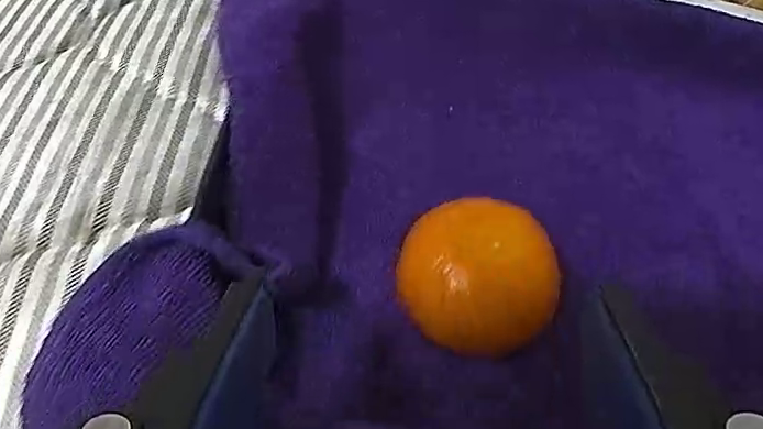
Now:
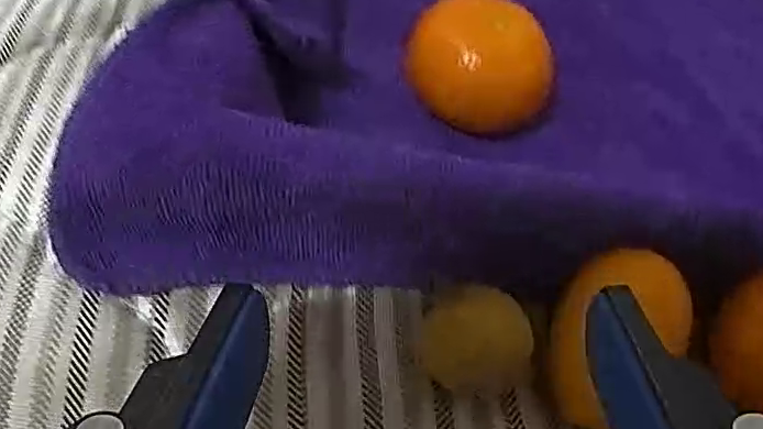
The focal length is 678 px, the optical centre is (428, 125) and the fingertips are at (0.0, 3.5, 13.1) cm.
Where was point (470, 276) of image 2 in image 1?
out of view
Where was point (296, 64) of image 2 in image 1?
[273, 291]
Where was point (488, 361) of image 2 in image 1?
out of view
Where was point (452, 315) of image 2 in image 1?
out of view
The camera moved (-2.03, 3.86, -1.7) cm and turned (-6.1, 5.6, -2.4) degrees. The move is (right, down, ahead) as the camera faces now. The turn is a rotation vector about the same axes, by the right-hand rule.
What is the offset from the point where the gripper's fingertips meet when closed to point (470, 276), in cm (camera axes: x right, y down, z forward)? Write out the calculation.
Match in image 1: out of view, so can't triangulate
Depth ≈ 15.5 cm
Right of the camera = (x - centre x) · depth / focal length = (470 - 428) · 15.5 / 678 = 1.0 cm
Down from the camera = (y - centre y) · depth / focal length = (276 - 125) · 15.5 / 678 = 3.5 cm
From the fingertips = (right, down, depth) - fingertips = (1.0, 3.5, 15.5) - (0.0, 3.5, 13.1) = (1.0, 0.0, 2.4) cm
Is that point where the fingertips would close? no
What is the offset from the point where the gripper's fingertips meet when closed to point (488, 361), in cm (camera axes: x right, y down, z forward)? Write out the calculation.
Match in image 1: out of view, so can't triangulate
Depth ≈ 13.1 cm
Right of the camera ≈ 1.2 cm
Down from the camera ≈ 4.8 cm
From the fingertips = (right, down, depth) - fingertips = (1.2, 4.8, 13.1) - (0.0, 3.5, 13.1) = (1.2, 1.3, 0.0) cm
Is that point where the fingertips would close? maybe
